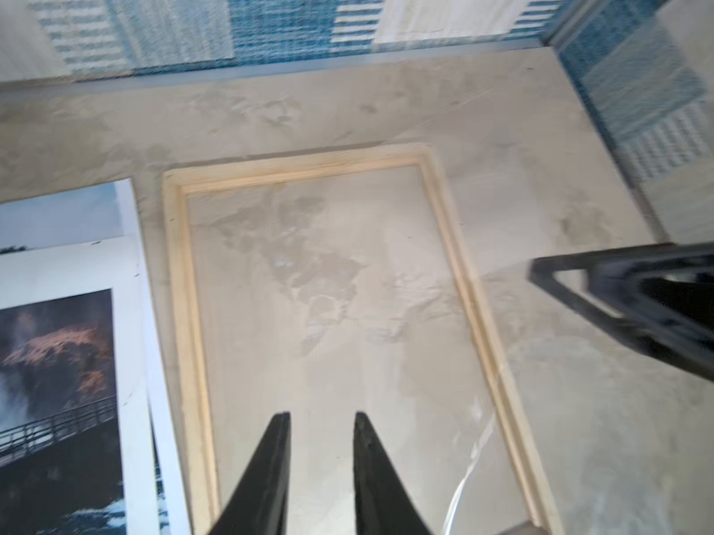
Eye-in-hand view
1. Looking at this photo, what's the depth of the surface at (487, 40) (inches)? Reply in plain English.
In this image, the depth of the surface at (487, 40) is roughly 21 in.
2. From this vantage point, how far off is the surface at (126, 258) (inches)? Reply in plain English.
From the lens, the surface at (126, 258) is about 11 in away.
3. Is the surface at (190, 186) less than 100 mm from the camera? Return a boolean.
False
